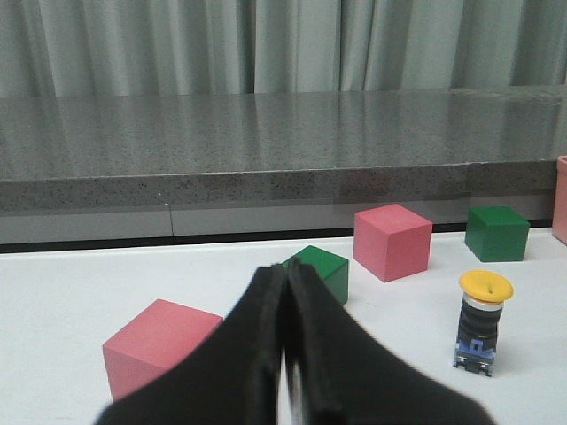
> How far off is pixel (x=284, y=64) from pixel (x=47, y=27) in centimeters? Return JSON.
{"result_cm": 56.7}
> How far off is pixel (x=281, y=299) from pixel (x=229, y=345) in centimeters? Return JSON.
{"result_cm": 3.0}
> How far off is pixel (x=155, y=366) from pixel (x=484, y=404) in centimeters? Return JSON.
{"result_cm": 24.6}
